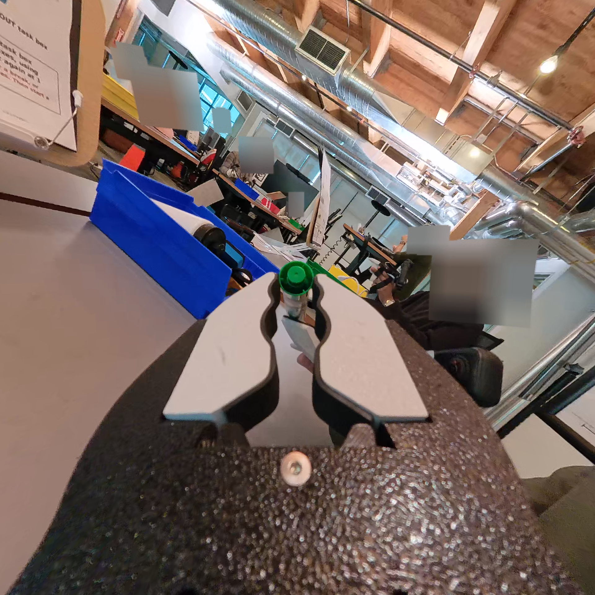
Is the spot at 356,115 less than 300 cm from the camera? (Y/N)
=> N
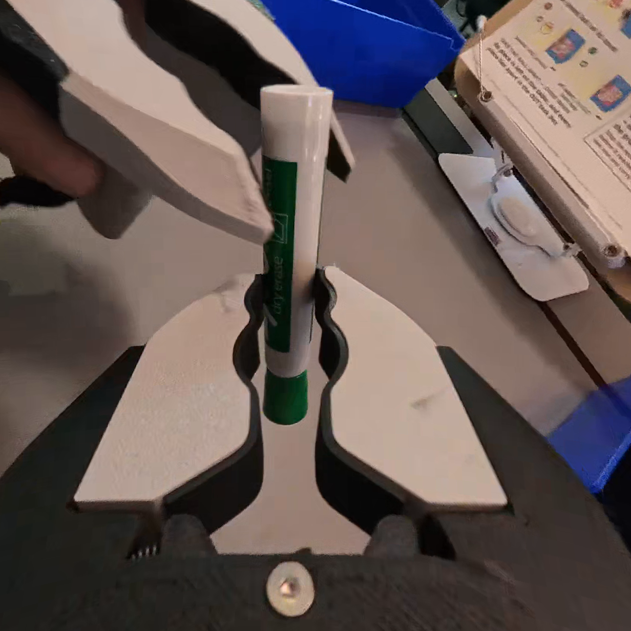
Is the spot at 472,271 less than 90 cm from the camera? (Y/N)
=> Y
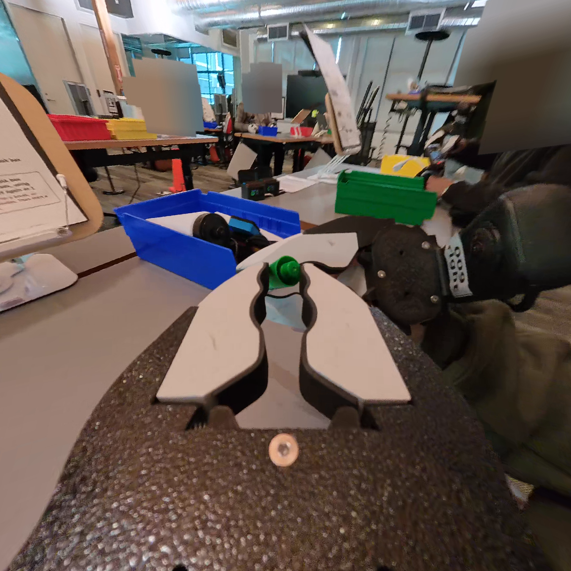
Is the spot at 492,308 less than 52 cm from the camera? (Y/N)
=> Y
